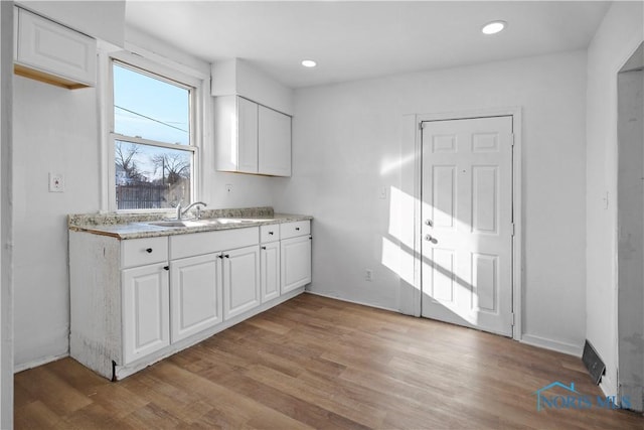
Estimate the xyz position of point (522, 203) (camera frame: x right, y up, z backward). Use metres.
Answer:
(1.68, 0.09, -2.77)

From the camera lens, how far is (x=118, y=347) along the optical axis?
2.02 meters

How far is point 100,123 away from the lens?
2.45m

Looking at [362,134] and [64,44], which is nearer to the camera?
[64,44]

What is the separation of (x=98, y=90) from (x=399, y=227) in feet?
9.14

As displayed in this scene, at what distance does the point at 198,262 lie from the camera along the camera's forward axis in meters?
2.47

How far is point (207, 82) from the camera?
321 cm

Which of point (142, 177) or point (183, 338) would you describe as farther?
point (142, 177)

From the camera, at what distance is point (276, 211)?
161 inches

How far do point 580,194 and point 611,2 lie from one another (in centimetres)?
130

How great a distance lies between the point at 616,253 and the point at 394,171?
1.85 metres

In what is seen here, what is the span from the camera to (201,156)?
3234mm

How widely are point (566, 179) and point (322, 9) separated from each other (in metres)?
2.26

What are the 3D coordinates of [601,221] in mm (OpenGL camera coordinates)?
(1854, -40, -2197)

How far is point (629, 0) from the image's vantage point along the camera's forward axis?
1.75 m

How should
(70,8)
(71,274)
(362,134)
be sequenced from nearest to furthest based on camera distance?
(70,8)
(71,274)
(362,134)

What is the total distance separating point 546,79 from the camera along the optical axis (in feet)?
8.87

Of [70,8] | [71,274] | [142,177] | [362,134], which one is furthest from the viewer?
[362,134]

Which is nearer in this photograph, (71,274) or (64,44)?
(64,44)

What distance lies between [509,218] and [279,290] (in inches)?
87.7

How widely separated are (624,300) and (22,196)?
11.9 ft

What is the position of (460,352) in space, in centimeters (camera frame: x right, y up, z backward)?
(104, -104, -250)

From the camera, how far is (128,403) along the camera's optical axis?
1840 millimetres
